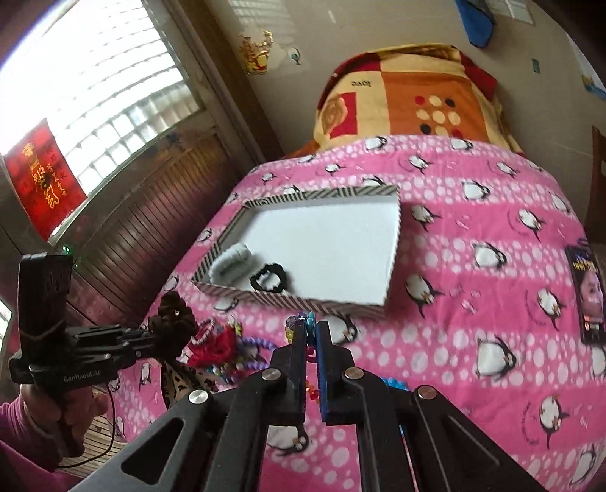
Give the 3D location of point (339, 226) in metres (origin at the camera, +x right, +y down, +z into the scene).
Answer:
(0.058, -0.069, 0.382)

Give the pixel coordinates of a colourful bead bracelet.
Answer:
[293, 323]

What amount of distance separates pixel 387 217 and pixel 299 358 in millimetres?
321

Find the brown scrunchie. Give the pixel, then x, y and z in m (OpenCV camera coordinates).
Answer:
(172, 313), at (-0.121, 0.041, 0.185)

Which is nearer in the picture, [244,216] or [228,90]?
[244,216]

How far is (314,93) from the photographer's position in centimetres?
65.3

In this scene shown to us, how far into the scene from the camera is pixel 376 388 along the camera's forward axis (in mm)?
71

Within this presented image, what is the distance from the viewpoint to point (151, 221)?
54.1 centimetres

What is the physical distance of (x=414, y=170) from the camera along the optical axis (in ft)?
1.261

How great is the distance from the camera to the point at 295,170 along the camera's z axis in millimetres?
561

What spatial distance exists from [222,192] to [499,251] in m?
0.797

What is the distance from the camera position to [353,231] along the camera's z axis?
36.5cm

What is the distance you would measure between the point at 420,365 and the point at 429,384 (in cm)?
2.3

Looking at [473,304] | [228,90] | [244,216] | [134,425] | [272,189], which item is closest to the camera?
[473,304]

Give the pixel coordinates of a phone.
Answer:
[589, 291]

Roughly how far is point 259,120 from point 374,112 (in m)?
0.505

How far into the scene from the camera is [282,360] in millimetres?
93

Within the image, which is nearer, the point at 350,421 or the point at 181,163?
the point at 350,421

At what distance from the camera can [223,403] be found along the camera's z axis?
68mm

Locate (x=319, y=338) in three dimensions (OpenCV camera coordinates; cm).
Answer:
(0.7, 3.3, 10.6)
